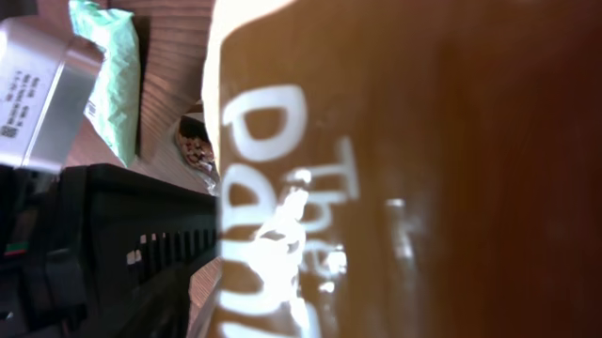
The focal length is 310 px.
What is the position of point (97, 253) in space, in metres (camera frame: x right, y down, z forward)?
(-0.078, 0.033, 0.117)

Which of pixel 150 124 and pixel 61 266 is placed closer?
pixel 61 266

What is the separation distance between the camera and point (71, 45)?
0.093 metres

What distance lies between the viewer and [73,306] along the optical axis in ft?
0.356

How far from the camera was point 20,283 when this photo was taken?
0.310 ft

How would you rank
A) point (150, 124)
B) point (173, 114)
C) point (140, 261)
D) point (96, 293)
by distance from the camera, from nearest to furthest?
point (96, 293) < point (140, 261) < point (173, 114) < point (150, 124)

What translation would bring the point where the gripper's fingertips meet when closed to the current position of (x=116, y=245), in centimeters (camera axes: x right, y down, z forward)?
(-7.4, -0.3, 2.9)

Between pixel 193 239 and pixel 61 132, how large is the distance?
0.081 m

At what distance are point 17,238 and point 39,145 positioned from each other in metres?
0.034

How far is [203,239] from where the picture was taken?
0.536 feet

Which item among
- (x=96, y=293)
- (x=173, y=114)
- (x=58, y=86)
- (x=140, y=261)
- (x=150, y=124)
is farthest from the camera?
(x=150, y=124)

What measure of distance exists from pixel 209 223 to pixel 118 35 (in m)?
0.145

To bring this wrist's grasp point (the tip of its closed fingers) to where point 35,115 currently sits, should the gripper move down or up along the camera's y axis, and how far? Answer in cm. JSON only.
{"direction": "up", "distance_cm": 5.1}

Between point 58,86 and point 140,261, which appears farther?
point 140,261

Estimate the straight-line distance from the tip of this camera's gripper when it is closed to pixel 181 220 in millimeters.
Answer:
76

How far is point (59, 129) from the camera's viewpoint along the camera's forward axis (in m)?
0.100

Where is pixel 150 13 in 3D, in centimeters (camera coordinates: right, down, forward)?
(-10.3, -10.8, 21.1)

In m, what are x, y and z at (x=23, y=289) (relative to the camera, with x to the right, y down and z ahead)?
(-0.087, 0.038, 0.095)

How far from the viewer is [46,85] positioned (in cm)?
9.3

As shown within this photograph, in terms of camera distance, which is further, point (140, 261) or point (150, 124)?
point (150, 124)

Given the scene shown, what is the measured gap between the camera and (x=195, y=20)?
0.594 ft

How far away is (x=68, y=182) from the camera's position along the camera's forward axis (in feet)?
0.426

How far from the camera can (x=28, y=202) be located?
4.61 inches

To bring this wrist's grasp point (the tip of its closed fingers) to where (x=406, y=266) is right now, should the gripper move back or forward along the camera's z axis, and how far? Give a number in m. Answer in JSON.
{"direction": "back", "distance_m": 0.050}

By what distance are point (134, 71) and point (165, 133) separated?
1.97 inches

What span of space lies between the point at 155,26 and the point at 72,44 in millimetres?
133

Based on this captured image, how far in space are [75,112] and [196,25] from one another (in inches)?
4.18
